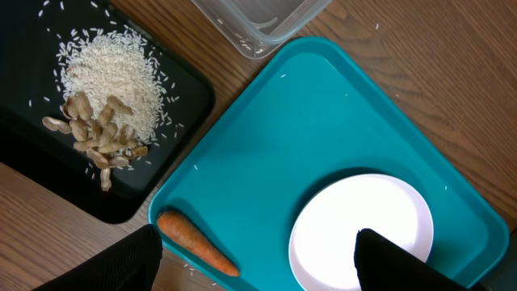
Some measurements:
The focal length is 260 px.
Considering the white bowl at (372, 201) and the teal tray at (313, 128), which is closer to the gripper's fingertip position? the teal tray
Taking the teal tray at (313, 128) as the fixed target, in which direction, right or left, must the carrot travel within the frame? right
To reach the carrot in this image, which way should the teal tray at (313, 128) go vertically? down
